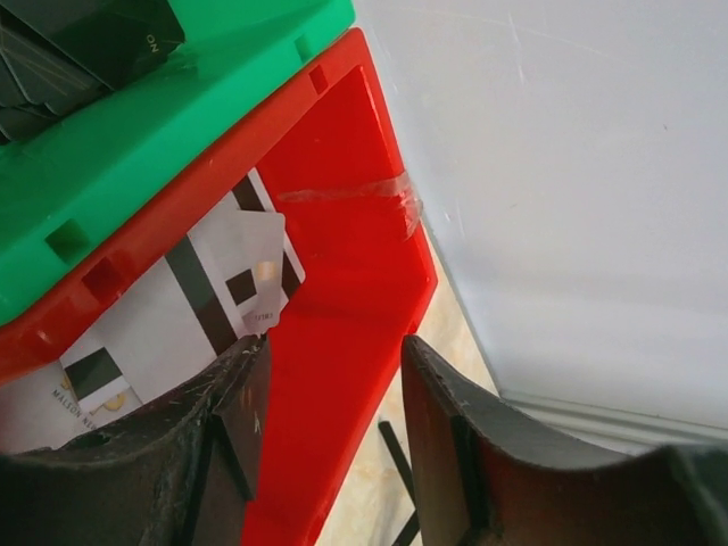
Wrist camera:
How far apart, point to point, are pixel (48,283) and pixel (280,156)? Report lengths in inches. 5.3 inches
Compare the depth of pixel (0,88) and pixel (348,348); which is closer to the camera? pixel (0,88)
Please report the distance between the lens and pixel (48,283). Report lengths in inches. 3.3 inches
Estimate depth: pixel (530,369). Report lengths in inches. 23.6 inches
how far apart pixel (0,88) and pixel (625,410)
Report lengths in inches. 25.9 inches
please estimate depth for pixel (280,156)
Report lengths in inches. 8.2 inches
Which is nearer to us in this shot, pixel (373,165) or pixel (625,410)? pixel (373,165)
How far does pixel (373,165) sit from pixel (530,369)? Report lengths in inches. 18.8 inches
